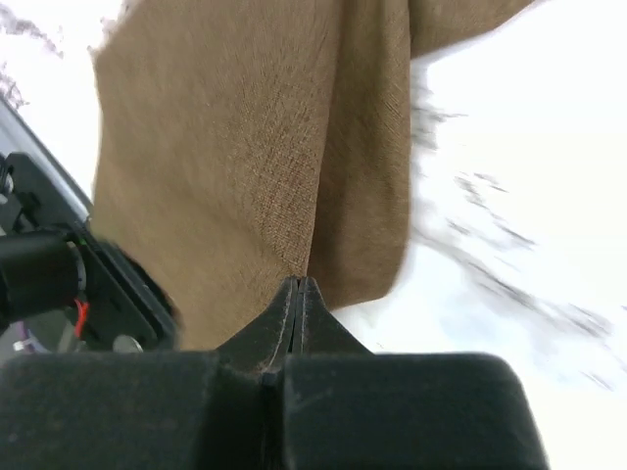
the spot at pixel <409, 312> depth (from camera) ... 21.0 centimeters.
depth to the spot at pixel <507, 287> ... 18.9 centimeters.
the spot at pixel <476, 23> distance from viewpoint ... 17.1 centimeters.
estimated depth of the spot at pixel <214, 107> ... 21.0 centimeters.
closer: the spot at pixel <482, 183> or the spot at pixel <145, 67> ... The spot at pixel <482, 183>.
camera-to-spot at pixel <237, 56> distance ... 19.5 centimeters.
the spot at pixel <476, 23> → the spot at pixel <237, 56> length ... 11.5 centimeters.
